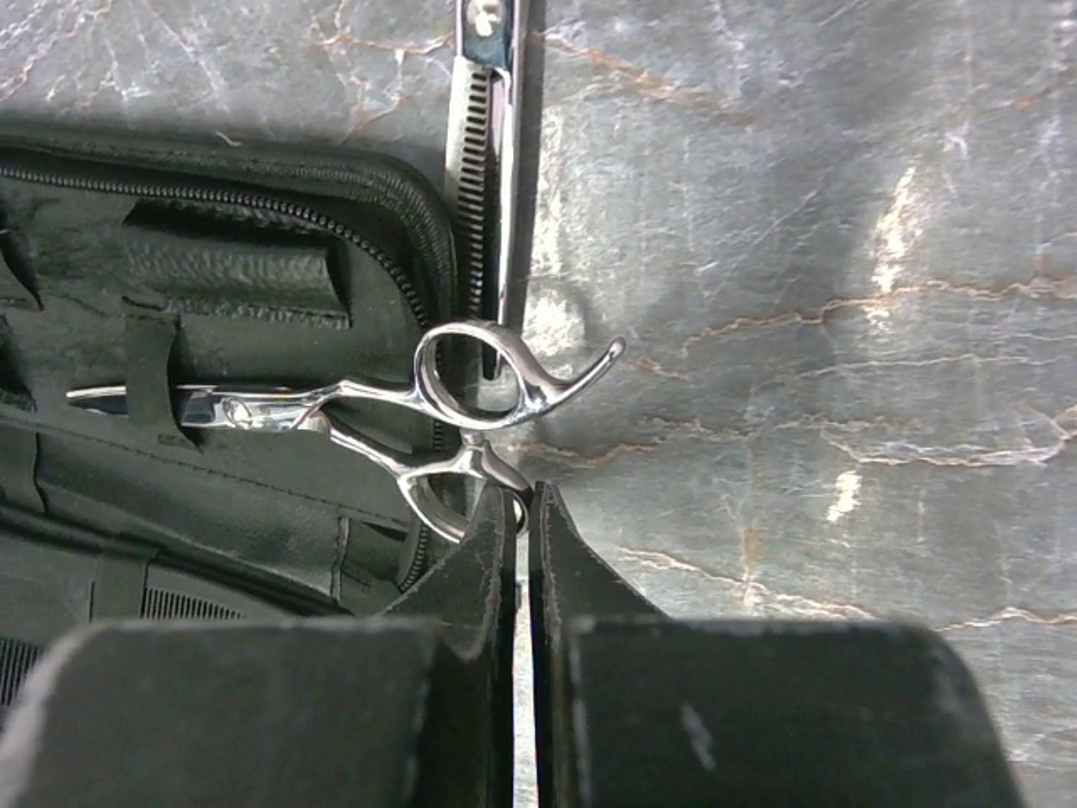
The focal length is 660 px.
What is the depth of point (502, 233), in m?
0.132
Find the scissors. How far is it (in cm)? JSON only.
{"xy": [492, 26], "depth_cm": 11.8}
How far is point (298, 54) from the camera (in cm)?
13.5
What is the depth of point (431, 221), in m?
0.127
